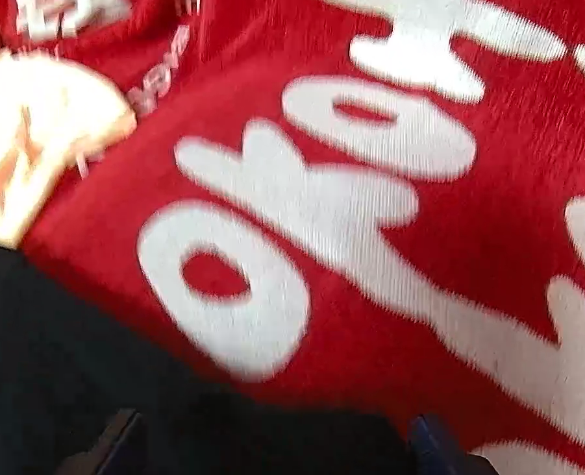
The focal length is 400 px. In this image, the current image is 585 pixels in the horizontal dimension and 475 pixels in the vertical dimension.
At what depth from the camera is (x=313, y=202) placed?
0.664ft

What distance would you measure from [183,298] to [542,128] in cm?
21.9

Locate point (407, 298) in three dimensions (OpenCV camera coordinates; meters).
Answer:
(0.048, 0.024, 0.160)

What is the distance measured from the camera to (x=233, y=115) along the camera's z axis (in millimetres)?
269

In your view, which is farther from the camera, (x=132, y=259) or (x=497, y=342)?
(x=132, y=259)

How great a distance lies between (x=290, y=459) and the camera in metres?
0.112

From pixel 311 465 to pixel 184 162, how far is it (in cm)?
20.0

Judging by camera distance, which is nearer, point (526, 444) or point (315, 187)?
point (526, 444)

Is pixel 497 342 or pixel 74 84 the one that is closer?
pixel 497 342

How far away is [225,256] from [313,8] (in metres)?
0.202

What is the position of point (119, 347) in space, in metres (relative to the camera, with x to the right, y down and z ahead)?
(-0.073, 0.045, 0.155)

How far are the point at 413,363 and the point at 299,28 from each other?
0.843 ft

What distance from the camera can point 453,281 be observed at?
160 millimetres

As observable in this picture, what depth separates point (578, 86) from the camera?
0.571 feet

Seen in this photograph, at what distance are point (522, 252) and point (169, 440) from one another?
0.549 ft

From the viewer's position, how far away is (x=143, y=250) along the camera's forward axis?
0.212 meters

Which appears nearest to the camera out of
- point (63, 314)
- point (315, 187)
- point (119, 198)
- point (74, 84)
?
point (63, 314)

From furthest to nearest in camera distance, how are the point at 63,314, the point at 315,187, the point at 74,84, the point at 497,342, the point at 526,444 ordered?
the point at 74,84
the point at 315,187
the point at 63,314
the point at 497,342
the point at 526,444

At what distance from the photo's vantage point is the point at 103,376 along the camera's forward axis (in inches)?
5.84

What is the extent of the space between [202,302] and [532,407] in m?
0.150

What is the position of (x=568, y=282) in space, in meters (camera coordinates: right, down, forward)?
(0.122, 0.014, 0.146)

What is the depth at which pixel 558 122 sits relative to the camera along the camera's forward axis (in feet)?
0.621

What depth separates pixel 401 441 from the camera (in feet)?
0.347
